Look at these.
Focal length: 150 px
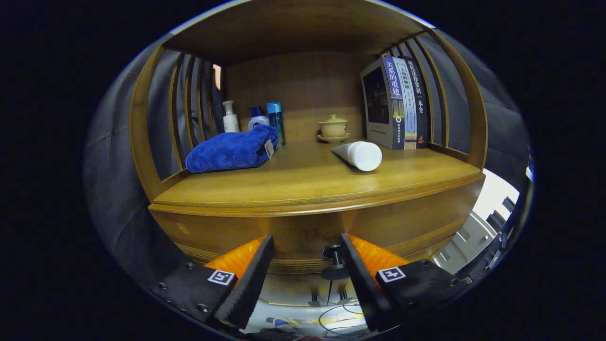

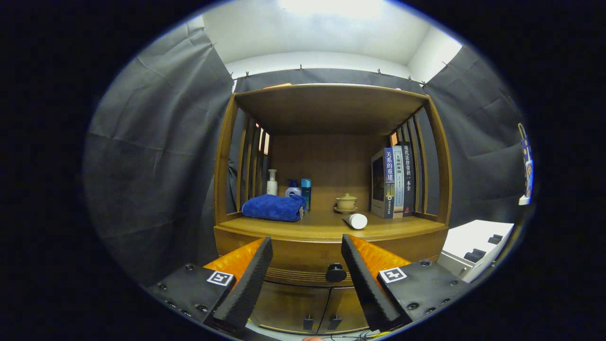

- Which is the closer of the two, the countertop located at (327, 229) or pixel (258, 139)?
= countertop located at (327, 229)
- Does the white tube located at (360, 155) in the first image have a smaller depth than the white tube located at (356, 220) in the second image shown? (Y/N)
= Y
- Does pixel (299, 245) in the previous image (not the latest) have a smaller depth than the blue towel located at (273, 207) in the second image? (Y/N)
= Y
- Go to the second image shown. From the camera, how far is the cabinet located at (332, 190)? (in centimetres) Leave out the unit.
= 64.5
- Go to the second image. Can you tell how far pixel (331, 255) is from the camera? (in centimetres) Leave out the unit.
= 24.7
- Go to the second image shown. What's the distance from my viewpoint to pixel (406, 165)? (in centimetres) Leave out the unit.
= 42.9
